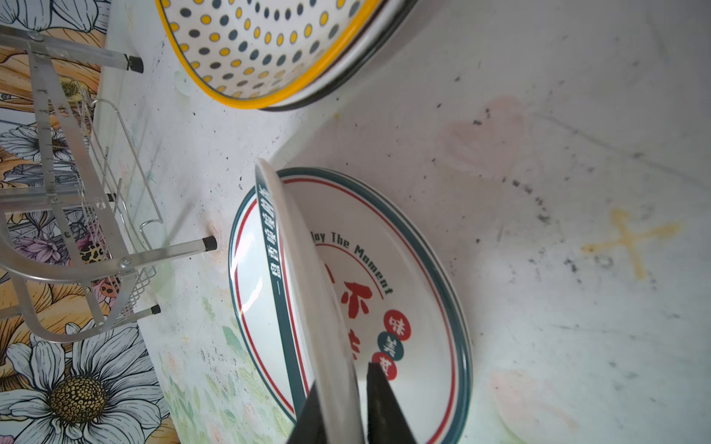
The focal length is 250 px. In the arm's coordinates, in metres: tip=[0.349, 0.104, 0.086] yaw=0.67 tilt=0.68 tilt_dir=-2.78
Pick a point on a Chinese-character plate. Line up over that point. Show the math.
Chinese-character plate: at (418, 363)
Spot straight below the gripper: (399, 318)
Error right in the image ≈ 0.011 m
Error up in the image ≈ -0.019 m
Image right, in the arm's axes = (cos(yaw), sin(yaw)) = (cos(0.67), sin(0.67)) = (0.784, 0.621)
Image up, in the arm's axes = (-sin(yaw), cos(yaw)) = (-0.621, 0.784)
Move = error right × image right + error up × image up = 0.011 × (0.784, 0.621) + (-0.019) × (-0.621, 0.784) = (0.020, -0.008) m
Goal = tip + move = (0.349, 0.104) + (0.020, -0.008) = (0.369, 0.096) m
Distance to move = √(0.020² + (-0.008)²) = 0.022 m
Lined up to begin with (within 0.02 m)? 0.022 ≥ 0.02, so no
